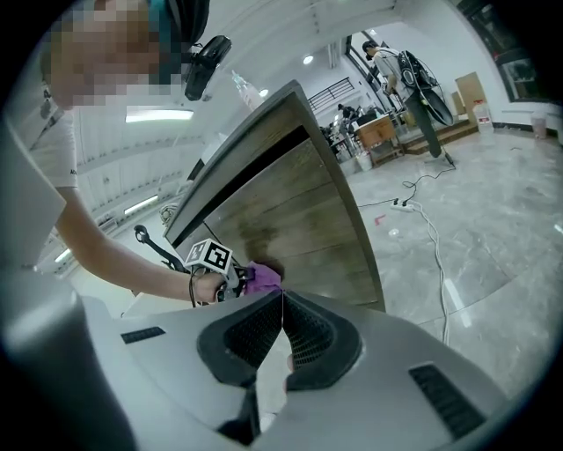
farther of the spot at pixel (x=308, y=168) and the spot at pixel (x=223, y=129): spot at pixel (x=223, y=129)
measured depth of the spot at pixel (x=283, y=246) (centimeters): 31.5
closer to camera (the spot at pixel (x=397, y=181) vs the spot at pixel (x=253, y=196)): spot at pixel (x=253, y=196)
